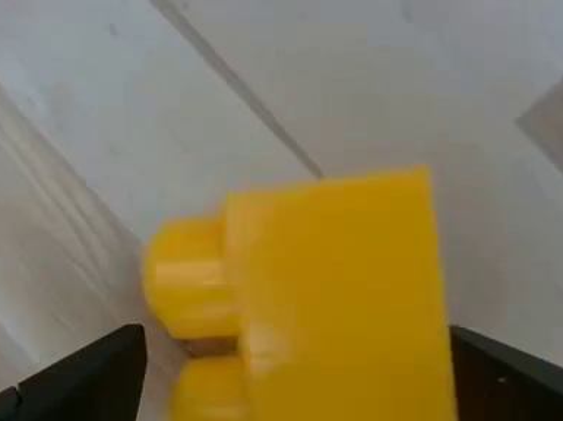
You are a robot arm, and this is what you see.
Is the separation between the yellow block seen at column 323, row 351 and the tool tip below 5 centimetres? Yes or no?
yes

